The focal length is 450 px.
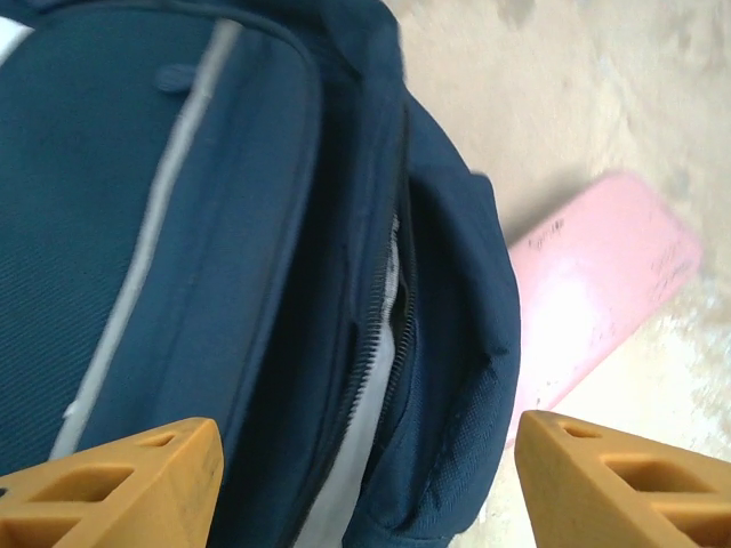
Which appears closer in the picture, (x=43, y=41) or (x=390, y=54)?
(x=390, y=54)

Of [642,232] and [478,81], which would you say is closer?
[642,232]

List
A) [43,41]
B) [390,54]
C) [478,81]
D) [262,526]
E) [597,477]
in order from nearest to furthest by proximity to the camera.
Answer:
[597,477]
[262,526]
[390,54]
[43,41]
[478,81]

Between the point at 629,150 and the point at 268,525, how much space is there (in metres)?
0.283

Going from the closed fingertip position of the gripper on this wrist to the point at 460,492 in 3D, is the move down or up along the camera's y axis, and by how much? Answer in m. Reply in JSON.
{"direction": "down", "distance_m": 0.034}

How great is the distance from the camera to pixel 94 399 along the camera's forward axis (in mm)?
149

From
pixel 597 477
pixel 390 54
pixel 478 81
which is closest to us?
pixel 597 477

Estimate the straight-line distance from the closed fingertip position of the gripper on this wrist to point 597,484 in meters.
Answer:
0.045

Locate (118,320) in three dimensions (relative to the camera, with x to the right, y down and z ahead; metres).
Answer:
(-0.087, 0.018, 0.158)

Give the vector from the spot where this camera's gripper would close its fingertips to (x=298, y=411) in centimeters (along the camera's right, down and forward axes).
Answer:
(-2.1, 1.1, 5.0)

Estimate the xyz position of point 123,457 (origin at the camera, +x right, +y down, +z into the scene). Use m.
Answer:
(-0.040, 0.031, 0.074)

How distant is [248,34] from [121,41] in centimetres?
6.2

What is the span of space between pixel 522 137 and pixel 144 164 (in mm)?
214

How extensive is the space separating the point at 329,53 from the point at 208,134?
0.066 metres

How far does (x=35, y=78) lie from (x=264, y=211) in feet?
0.438

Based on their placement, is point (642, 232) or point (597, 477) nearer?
point (597, 477)

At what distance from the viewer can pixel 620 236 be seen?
0.226 metres

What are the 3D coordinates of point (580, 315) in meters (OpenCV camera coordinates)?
(0.106, 0.021, 0.214)

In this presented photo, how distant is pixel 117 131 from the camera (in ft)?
0.607

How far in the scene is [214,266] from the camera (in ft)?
0.524

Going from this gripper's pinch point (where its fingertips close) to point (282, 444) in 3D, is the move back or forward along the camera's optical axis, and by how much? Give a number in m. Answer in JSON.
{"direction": "forward", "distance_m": 0.048}

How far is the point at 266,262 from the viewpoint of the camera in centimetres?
15.6

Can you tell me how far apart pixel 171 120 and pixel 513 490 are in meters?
0.224

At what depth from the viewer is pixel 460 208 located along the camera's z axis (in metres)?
0.172

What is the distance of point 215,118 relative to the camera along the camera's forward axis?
0.179m

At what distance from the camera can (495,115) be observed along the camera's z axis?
278mm

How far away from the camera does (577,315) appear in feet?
0.701
